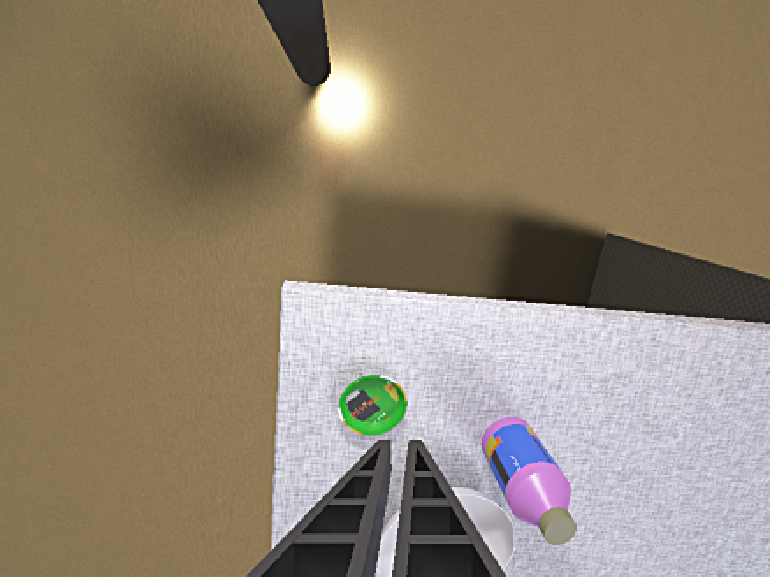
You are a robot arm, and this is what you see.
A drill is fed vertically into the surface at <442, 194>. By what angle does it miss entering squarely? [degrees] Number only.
0
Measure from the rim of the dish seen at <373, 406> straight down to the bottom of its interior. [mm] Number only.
11
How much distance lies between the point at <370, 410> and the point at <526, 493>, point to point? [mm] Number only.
173
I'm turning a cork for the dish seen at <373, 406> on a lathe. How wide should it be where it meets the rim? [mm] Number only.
65
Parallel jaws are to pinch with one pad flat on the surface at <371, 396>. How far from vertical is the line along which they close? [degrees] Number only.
0
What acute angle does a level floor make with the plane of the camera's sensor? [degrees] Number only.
17
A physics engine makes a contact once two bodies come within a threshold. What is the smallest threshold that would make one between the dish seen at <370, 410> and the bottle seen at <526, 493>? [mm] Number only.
101
